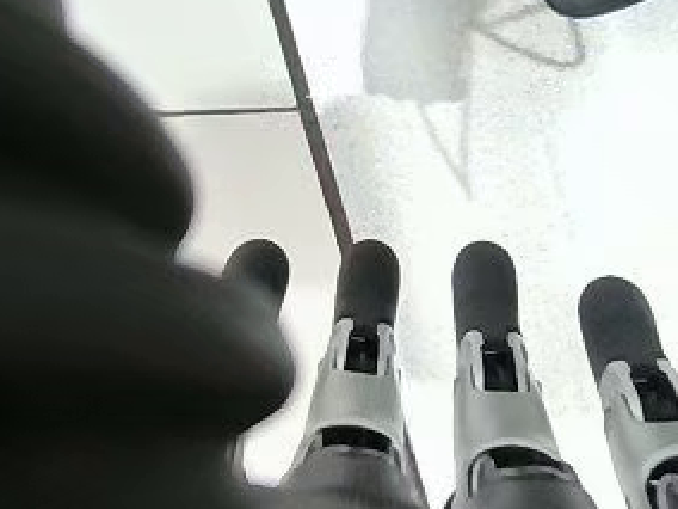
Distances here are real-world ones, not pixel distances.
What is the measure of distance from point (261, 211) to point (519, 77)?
9.18 inches

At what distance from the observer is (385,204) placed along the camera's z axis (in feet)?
1.91

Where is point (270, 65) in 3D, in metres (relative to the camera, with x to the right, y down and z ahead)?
(-0.046, -0.129, 0.485)

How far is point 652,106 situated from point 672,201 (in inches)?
2.80

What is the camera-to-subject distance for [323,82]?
57.8 centimetres

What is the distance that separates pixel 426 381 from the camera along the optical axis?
1.970 feet

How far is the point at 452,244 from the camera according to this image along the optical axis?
57.2cm

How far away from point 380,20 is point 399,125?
0.08m

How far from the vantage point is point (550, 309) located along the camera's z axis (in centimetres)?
55.9

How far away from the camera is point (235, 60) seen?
45.1 centimetres

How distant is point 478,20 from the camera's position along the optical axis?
0.54 metres

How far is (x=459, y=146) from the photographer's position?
556 mm

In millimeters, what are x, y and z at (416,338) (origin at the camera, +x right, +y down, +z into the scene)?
(65, 70, 594)

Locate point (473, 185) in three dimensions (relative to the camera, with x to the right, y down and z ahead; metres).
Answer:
(0.107, -0.055, 0.558)

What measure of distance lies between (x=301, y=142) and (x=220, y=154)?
0.313 ft

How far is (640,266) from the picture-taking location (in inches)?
20.99
